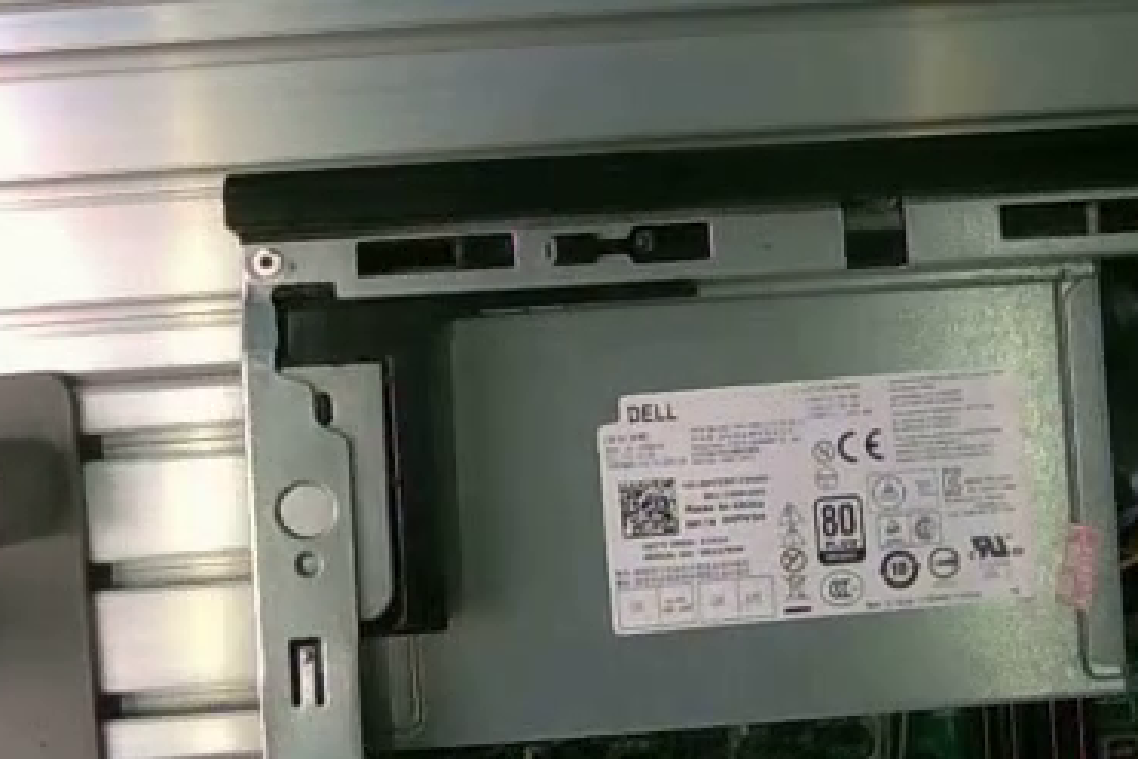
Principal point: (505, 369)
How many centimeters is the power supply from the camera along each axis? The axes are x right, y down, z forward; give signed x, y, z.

(4.4, 2.5, 21.6)

